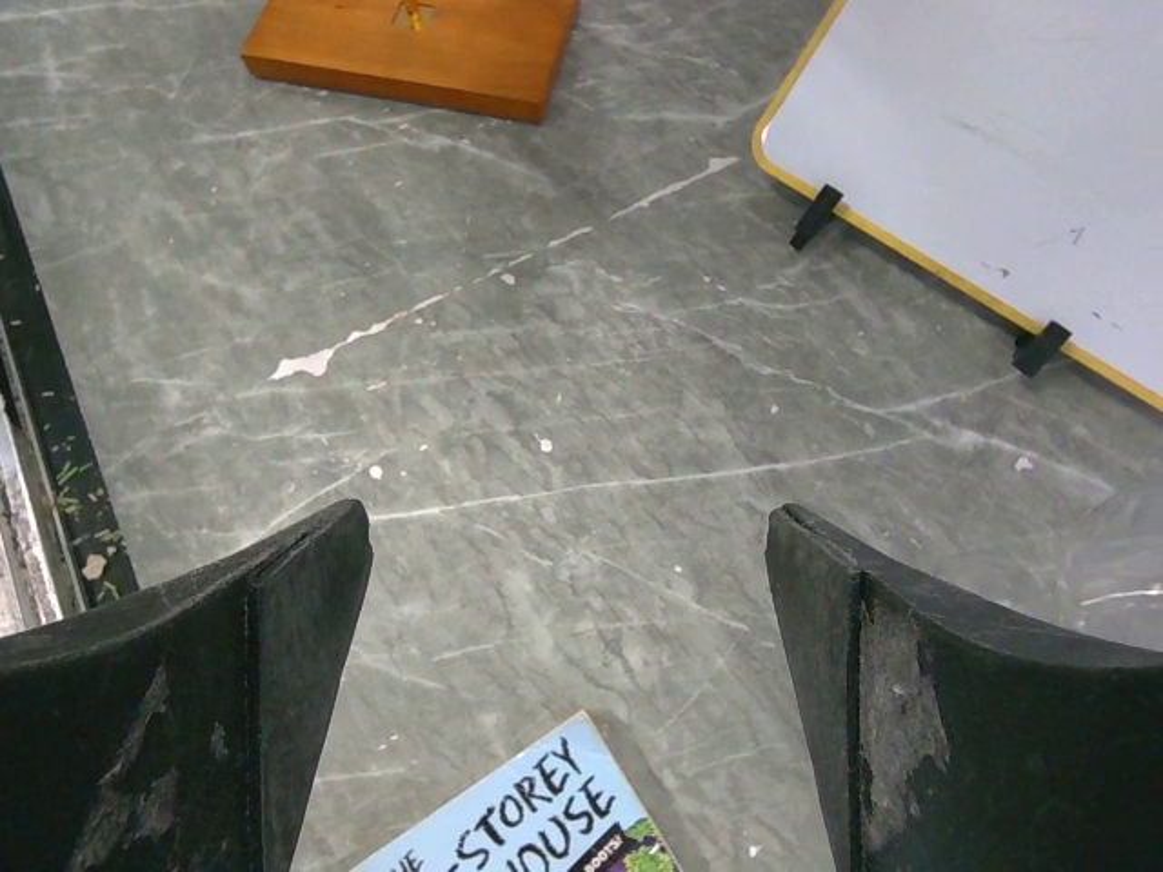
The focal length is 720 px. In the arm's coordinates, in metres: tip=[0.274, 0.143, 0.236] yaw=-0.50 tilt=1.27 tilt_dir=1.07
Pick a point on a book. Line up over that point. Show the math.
Book: at (558, 809)
Where the gripper would land: (588, 633)
Gap right in the picture ~ -0.012 m
Gap up in the picture ~ -0.077 m
Picture right, in the arm's axes = (cos(yaw), sin(yaw)) = (cos(-0.50), sin(-0.50)) = (0.878, -0.479)
Picture up, in the arm's axes = (-sin(yaw), cos(yaw)) = (0.479, 0.878)
Move = gap right * picture right + gap up * picture up = -0.012 * (0.878, -0.479) + (-0.077) * (0.479, 0.878) = (-0.047, -0.062) m
New position = tip + move = (0.274, 0.143) + (-0.047, -0.062) = (0.227, 0.081) m
Distance to move = sqrt((-0.047)**2 + (-0.062)**2) = 0.078 m
Lined up to begin with (within 0.02 m)? 0.078 >= 0.02, so no
